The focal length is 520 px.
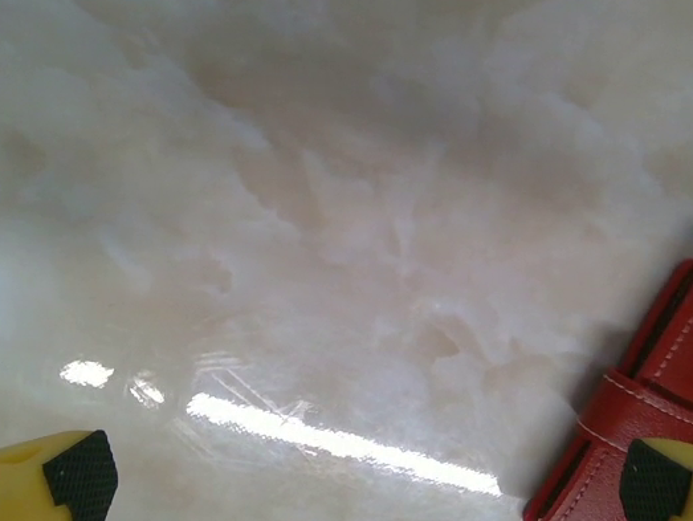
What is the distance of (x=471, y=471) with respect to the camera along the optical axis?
16.6 centimetres

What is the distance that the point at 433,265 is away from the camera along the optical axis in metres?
0.148

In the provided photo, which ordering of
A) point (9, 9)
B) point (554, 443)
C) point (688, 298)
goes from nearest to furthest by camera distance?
point (9, 9), point (688, 298), point (554, 443)

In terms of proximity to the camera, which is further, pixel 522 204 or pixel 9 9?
pixel 522 204

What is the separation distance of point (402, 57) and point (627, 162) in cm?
7.2

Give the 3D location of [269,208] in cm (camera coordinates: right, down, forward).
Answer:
(-2.0, -1.4, 13.9)

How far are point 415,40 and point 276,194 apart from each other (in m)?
0.053

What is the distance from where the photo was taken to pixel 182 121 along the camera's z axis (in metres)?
0.132

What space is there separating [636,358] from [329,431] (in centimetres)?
9.6

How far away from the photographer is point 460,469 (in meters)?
0.165

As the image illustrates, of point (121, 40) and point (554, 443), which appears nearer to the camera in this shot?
point (121, 40)

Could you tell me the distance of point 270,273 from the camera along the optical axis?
143mm

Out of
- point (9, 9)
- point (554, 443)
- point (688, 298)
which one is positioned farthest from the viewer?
point (554, 443)

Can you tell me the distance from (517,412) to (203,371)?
97 mm

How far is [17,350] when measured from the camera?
140mm

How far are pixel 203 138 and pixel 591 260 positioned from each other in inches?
4.54

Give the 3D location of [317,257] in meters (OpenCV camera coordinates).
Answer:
(-0.008, -0.001, 0.144)

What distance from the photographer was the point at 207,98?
0.131 metres

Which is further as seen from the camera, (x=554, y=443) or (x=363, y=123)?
(x=554, y=443)

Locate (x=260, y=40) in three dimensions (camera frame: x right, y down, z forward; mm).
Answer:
(-21, -54, 129)

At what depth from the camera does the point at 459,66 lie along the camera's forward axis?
136 mm

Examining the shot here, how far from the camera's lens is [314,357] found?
15.0cm

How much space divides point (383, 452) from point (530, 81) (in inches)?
4.57
